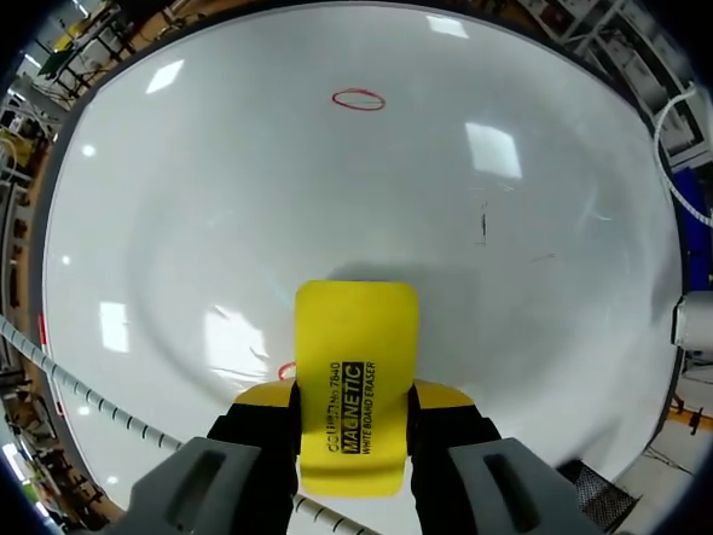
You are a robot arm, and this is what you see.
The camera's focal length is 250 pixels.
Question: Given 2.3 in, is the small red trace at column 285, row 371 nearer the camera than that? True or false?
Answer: False

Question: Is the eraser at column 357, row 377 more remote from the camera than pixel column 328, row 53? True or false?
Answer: False

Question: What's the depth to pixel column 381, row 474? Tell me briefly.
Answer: Looks like 3.2 in.

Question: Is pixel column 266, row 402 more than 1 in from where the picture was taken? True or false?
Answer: True

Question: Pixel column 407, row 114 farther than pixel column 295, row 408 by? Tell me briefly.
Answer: It's 2.0 in deeper.

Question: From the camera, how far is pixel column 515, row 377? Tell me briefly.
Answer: Roughly 4.7 in from the viewpoint.

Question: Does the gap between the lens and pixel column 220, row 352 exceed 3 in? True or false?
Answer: True

